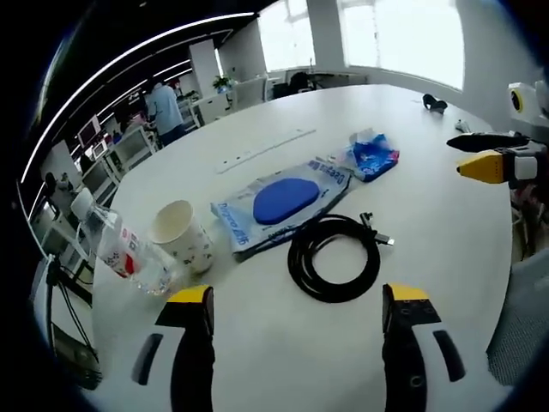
How long is the blue disc, measured along its longest visible side in mm? Format: JSON
Answer: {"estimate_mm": 110}
Nearer to camera: the blue snack packet, or the paper cup? Format: JSON
Answer: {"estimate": "paper cup"}
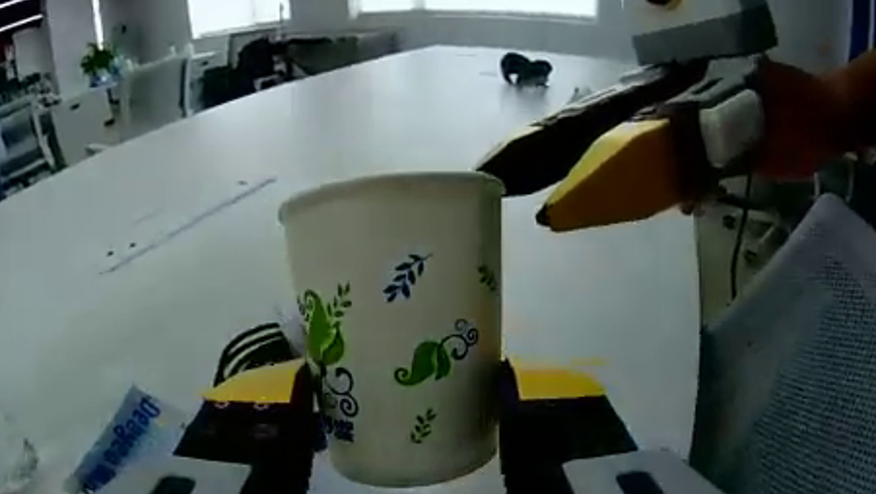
Nearer to camera: the paper cup, or the white table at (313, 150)? Format: JSON
Answer: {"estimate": "paper cup"}
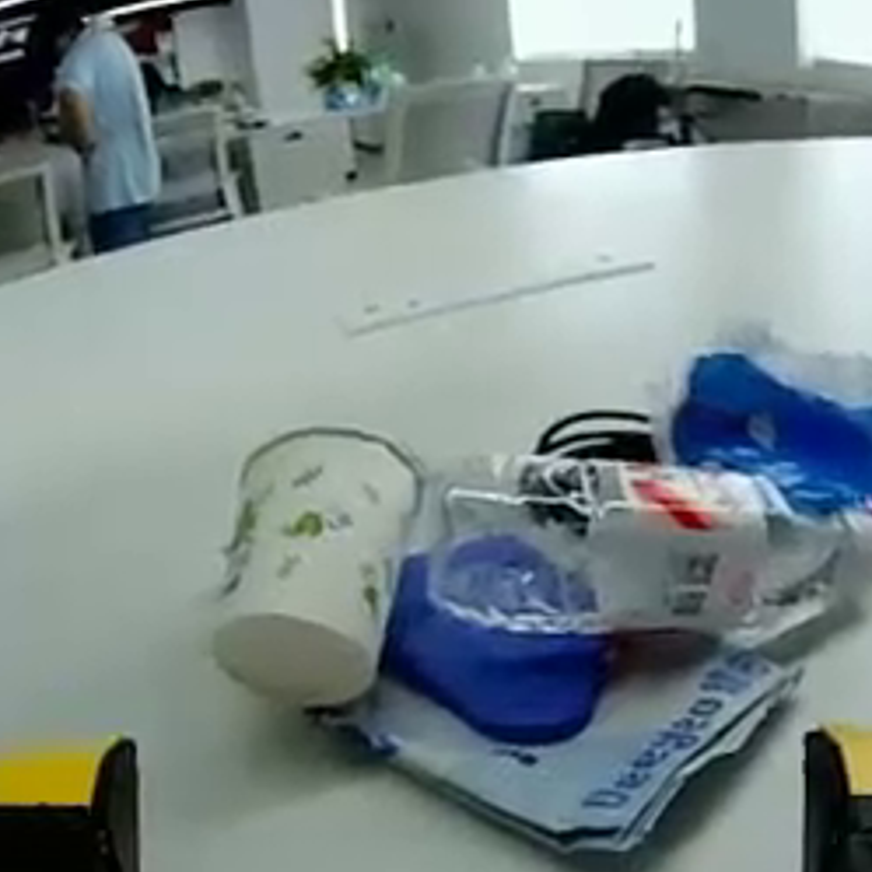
Nearer to camera: the blue packet, or the white paper cup? Format: JSON
Answer: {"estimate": "white paper cup"}
